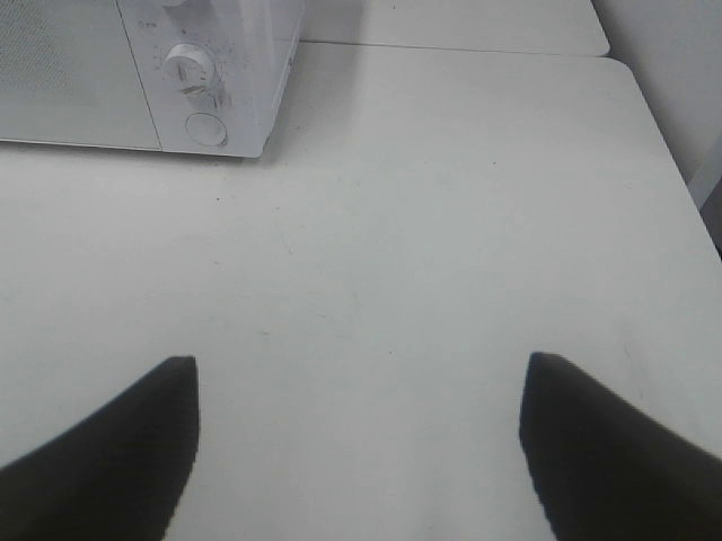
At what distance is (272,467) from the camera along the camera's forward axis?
13.88 inches

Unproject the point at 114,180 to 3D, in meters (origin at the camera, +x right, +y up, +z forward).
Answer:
(-0.228, 0.063, 0.526)

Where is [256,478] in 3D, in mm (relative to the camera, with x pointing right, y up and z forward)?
(-64, -142, 348)

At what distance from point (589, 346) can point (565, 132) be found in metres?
0.266

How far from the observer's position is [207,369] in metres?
0.398

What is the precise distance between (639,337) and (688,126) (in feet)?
0.943

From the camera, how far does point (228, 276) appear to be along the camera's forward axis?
0.453 meters

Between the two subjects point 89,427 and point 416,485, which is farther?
point 416,485

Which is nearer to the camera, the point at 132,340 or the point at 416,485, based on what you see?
the point at 416,485

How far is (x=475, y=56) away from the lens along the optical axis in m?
0.688

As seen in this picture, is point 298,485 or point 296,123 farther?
point 296,123

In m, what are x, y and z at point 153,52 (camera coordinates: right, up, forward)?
(-0.164, 0.156, 0.452)

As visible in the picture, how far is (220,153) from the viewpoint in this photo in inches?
20.74

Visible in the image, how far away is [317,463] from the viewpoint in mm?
354

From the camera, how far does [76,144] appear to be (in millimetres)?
533

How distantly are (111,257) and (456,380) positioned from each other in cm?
29.3

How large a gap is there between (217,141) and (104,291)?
0.544ft

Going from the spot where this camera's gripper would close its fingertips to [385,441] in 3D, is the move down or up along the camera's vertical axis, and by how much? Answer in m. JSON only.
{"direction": "down", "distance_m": 0.093}

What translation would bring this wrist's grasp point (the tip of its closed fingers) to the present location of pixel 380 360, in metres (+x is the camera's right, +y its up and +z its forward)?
(0.014, -0.049, 0.284)

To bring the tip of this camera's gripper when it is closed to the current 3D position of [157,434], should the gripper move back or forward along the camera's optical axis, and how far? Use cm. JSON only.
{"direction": "back", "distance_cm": 2.5}

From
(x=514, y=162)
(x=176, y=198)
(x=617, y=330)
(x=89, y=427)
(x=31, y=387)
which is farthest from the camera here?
(x=514, y=162)

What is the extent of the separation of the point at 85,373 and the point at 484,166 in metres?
0.388

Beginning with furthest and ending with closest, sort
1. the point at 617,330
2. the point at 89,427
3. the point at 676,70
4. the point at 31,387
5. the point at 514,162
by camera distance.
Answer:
the point at 676,70
the point at 514,162
the point at 617,330
the point at 31,387
the point at 89,427

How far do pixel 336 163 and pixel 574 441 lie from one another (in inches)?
18.55

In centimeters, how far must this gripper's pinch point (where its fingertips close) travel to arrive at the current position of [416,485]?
25.5

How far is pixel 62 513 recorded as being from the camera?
0.217 ft

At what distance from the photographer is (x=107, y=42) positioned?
1.475ft
